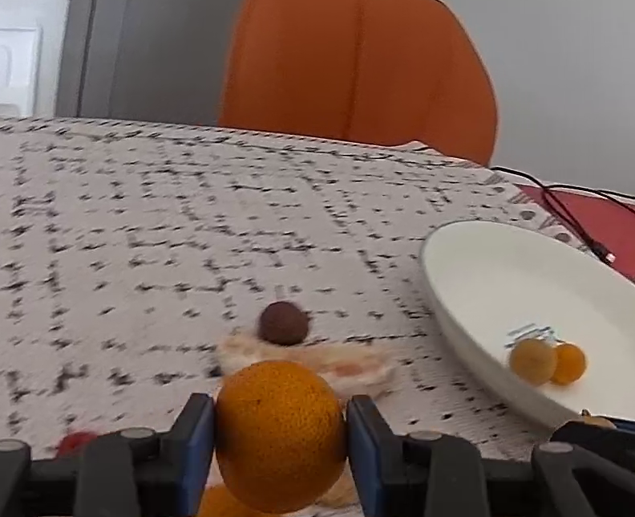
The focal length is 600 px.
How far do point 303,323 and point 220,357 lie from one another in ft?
0.152

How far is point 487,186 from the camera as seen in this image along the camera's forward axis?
583 mm

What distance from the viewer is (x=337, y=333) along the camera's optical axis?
0.323 meters

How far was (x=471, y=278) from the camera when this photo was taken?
0.386 metres

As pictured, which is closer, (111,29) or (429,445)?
(429,445)

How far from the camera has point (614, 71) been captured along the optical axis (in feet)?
3.327

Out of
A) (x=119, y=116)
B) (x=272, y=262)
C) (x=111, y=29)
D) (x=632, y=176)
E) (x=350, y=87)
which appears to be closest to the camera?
(x=272, y=262)

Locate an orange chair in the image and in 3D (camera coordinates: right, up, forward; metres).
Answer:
(358,61), at (0.065, 0.299, 0.873)

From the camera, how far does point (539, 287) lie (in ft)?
1.355

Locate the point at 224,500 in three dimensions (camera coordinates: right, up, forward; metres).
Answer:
(-0.029, -0.078, 0.180)

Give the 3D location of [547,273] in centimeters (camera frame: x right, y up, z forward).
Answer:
(17.0, -1.0, 41.8)

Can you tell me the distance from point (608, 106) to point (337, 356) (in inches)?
39.09

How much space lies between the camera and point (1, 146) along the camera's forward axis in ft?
1.311

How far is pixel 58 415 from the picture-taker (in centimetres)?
22.2

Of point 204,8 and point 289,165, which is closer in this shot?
point 289,165

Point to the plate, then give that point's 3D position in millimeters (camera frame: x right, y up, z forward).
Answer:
[491, 262], at (121, -2, 404)

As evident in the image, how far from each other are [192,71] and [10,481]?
5.721 feet

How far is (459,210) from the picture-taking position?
1.694 ft

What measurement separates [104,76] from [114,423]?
1.571 meters

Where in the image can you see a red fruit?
(78,442)
